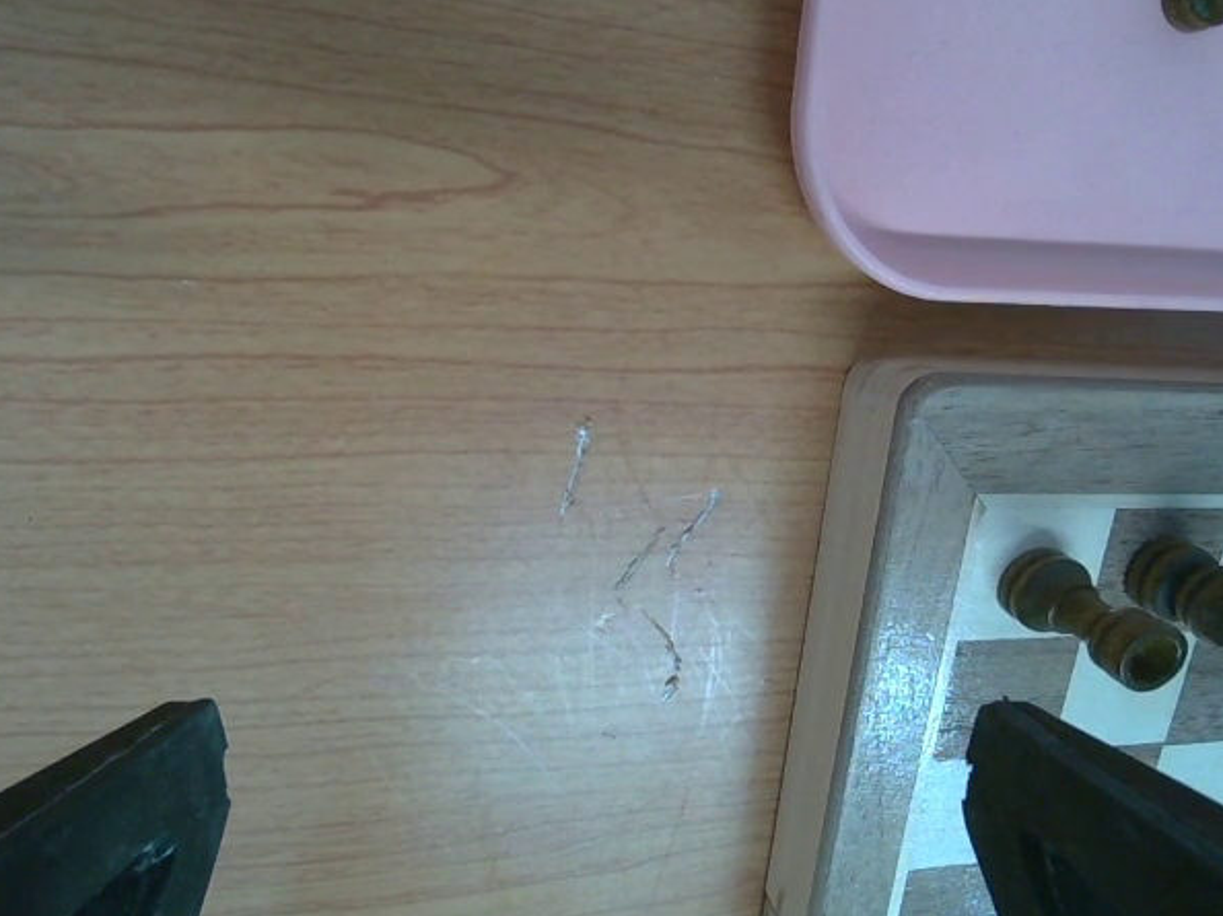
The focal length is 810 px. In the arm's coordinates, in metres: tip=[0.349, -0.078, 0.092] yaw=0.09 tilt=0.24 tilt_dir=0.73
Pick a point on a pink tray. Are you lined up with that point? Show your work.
Pink tray: pixel (1014, 138)
Spot straight below the gripper: (523, 521)
Offset right in the image ≈ 0.101 m
Offset up in the image ≈ 0.077 m
Image right, in the arm's axes = (cos(yaw), sin(yaw)) = (cos(0.09), sin(0.09)) = (0.996, 0.090)
Image up, in the arm's axes = (-sin(yaw), cos(yaw)) = (-0.090, 0.996)
Move = offset right × image right + offset up × image up = 0.101 × (0.996, 0.090) + 0.077 × (-0.090, 0.996) = (0.094, 0.086) m
Target = tip + move = (0.349, -0.078) + (0.094, 0.086) = (0.443, 0.008) m
Length of the move = √(0.094² + 0.086²) = 0.127 m
Lined up (within 0.02 m)? 0.127 ≥ 0.02, so no
